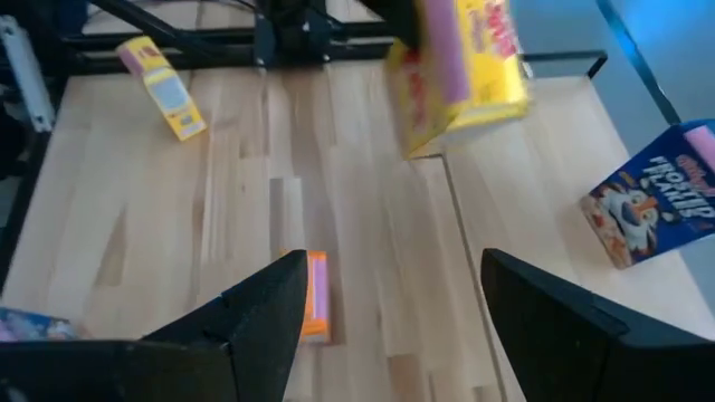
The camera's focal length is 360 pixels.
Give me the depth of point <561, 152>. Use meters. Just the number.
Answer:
0.379
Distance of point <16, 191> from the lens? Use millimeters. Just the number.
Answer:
489
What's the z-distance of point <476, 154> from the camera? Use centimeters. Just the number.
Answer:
37.4
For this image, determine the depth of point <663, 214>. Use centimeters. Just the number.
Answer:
26.8
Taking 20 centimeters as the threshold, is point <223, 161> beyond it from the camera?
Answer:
Yes.
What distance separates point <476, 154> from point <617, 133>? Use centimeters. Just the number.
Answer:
16.4
